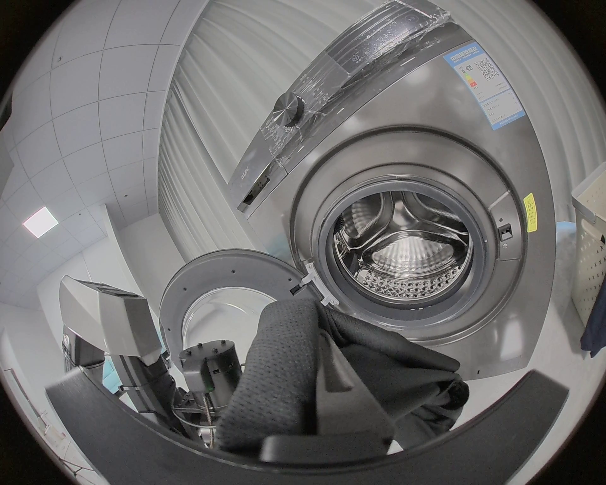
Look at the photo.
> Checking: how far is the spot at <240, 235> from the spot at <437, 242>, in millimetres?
Looks like 1404 mm.
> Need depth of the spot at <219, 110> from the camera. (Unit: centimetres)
Maybe 93.8 cm.
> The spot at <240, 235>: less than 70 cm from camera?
No
